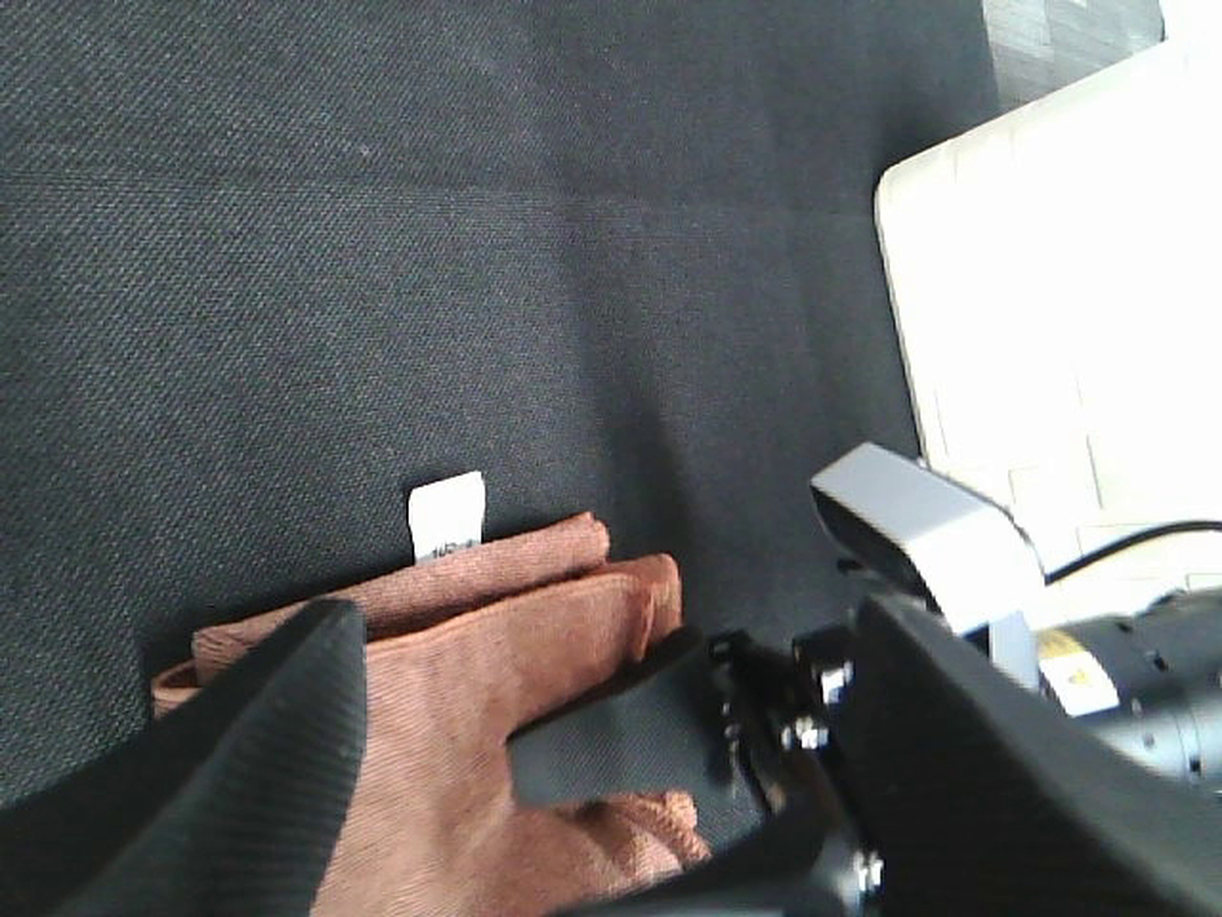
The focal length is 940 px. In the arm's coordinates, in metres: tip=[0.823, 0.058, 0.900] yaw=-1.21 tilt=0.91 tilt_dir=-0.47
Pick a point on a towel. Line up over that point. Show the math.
Towel: pixel (480, 669)
Spot straight below the gripper: (135, 630)
Offset right in the picture: about 0.103 m
Offset up in the picture: about -0.014 m
Picture right, in the arm's axes = (cos(yaw), sin(yaw)) = (cos(-1.21), sin(-1.21)) = (0.353, -0.936)
Picture up, in the arm's axes = (-sin(yaw), cos(yaw)) = (0.936, 0.353)
Move = offset right * picture right + offset up * picture up = 0.103 * (0.353, -0.936) + (-0.014) * (0.936, 0.353) = (0.023, -0.101) m
Target = tip + move = (0.823, 0.058) + (0.023, -0.101) = (0.846, -0.043) m
Distance to move = sqrt(0.023^2 + (-0.101)^2) = 0.104 m
Already lined up (within 0.02 m)? 0.104 >= 0.02, so no
